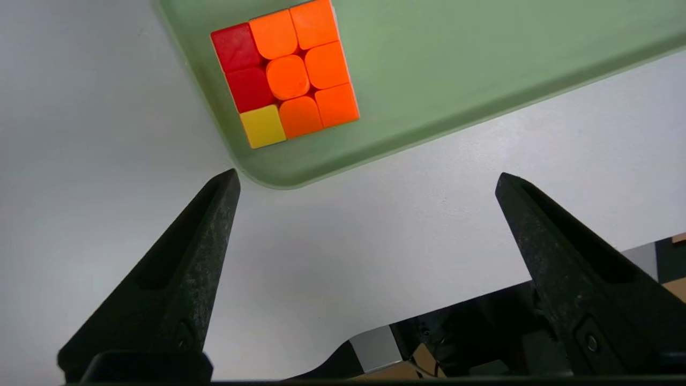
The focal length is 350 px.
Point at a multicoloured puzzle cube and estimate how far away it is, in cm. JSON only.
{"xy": [285, 73], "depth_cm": 15.8}
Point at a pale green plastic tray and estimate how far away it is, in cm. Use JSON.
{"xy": [482, 64], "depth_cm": 21.1}
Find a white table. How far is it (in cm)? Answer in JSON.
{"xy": [107, 134], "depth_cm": 22.2}
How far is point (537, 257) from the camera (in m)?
0.10
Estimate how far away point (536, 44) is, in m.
0.21
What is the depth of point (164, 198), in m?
0.24
